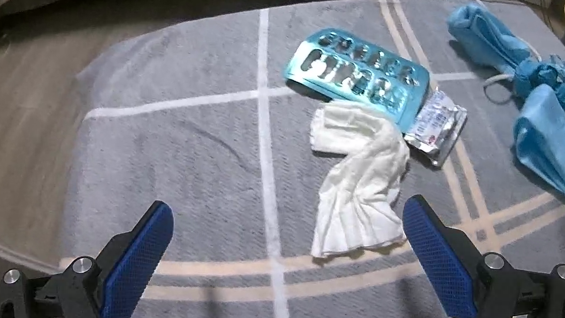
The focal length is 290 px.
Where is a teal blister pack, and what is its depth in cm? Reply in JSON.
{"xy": [360, 81], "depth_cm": 20.0}
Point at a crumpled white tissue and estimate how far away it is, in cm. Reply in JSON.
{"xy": [360, 187], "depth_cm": 15.7}
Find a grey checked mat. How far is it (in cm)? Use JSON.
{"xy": [194, 149], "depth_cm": 18.4}
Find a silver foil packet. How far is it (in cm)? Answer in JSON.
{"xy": [436, 130], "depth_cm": 17.3}
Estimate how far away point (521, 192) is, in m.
0.151
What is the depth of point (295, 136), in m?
0.187
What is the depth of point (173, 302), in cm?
12.8
